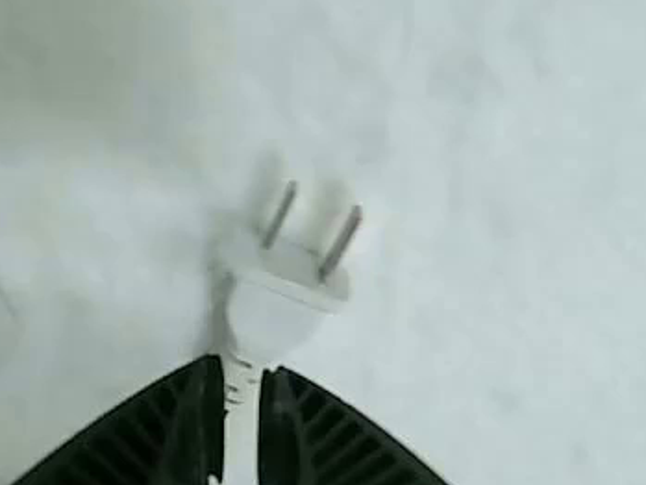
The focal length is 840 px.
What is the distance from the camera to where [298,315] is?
0.170 meters

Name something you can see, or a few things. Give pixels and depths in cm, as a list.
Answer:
- white two-prong plug (297, 276): 16.6 cm

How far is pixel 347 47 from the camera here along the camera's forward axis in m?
0.150

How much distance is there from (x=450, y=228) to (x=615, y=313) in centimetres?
4.0

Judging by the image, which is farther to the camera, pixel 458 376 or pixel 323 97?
pixel 458 376

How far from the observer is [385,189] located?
164 mm

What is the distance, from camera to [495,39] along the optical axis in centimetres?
15.0

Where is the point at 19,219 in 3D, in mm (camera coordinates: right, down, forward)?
(-61, -5, 167)

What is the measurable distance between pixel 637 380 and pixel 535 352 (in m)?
0.023

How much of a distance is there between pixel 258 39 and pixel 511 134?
0.049m

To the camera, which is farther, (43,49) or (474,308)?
(474,308)

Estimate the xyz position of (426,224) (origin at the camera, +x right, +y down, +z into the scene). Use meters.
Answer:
(0.020, -0.003, 0.168)

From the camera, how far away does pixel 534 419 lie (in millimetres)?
193

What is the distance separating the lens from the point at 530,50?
0.496 feet

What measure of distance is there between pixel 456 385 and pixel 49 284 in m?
0.091

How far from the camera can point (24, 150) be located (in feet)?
0.522

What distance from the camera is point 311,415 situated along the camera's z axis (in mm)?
123
